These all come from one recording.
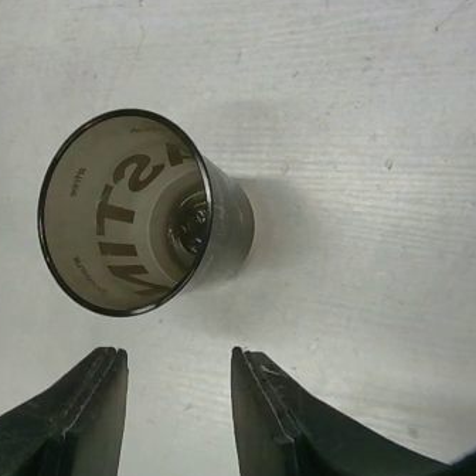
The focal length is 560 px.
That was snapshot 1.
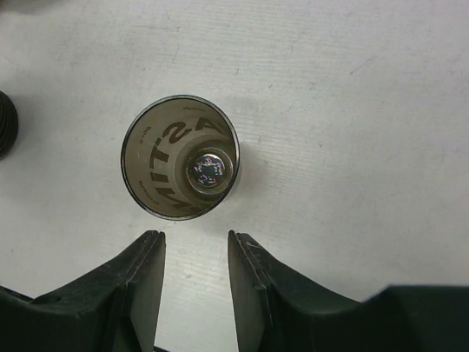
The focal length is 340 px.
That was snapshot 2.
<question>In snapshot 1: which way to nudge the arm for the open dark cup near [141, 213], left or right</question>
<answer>Left, that's it.</answer>
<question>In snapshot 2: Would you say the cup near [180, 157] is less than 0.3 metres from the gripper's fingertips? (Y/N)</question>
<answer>Y</answer>
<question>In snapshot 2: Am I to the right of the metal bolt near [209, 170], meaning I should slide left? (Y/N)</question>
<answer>N</answer>
